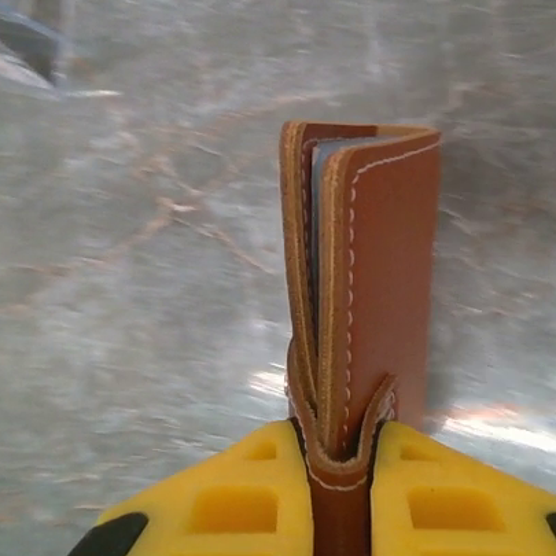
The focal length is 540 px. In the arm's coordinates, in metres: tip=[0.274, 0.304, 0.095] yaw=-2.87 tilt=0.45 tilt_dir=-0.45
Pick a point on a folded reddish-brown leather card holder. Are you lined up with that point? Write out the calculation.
Folded reddish-brown leather card holder: pixel (380, 283)
Where the gripper would land: (433, 326)
Gap right in the picture: about 0.004 m
Gap up in the picture: about 0.029 m
Picture right, in the arm's axes = (cos(yaw), sin(yaw)) = (cos(-2.87), sin(-2.87)) = (-0.963, -0.268)
Picture up, in the arm's axes = (-sin(yaw), cos(yaw)) = (0.268, -0.963)
Move = gap right * picture right + gap up * picture up = 0.004 * (-0.963, -0.268) + 0.029 * (0.268, -0.963) = (0.004, -0.029) m
Target = tip + move = (0.274, 0.304) + (0.004, -0.029) = (0.278, 0.275) m
Distance to move = sqrt(0.004^2 + (-0.029)^2) = 0.029 m
Lined up (within 0.02 m)? 0.029 >= 0.02, so no
